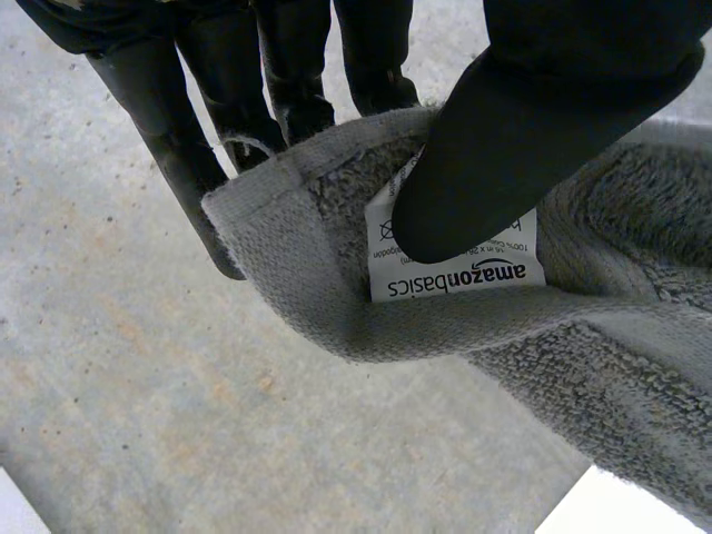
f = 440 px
<question>The spot at (248, 303) and the spot at (358, 407): distance? [m]</question>
<answer>0.219</answer>
<question>The spot at (217, 317) and the spot at (49, 235): distance? [m]</question>
<answer>0.272</answer>
<question>The spot at (175, 354) and the spot at (92, 470): distance? [m]</question>
<answer>0.178</answer>
<question>Depth estimate for the spot at (217, 317), please. [m]</question>
<answer>0.628</answer>
<question>Estimate the distance between the camera and the spot at (49, 235). [m]</question>
<answer>0.627</answer>
<question>0.4 m: is the spot at (92, 470) farther than that from the camera? True or false?</question>
<answer>True</answer>
<question>how far away is the spot at (358, 407) from the camera in this shot
[m]</question>
<answer>0.623</answer>
